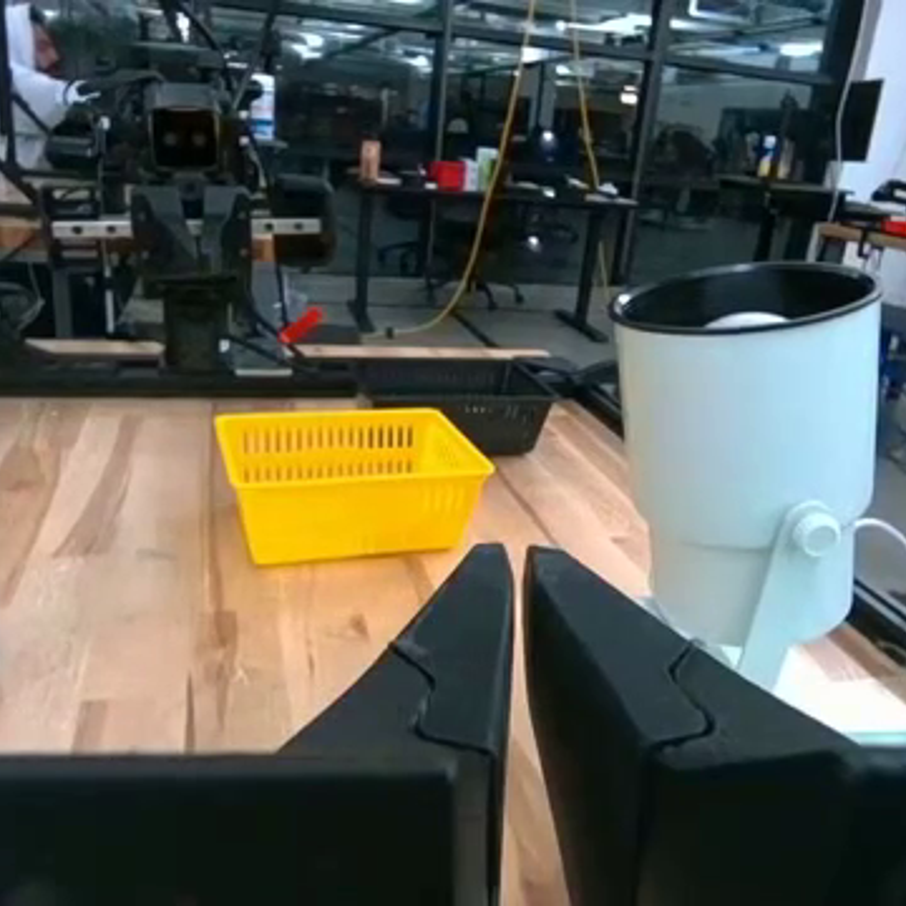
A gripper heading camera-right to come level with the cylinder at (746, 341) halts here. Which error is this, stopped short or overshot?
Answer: stopped short
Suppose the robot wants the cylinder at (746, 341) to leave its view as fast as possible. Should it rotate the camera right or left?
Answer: left
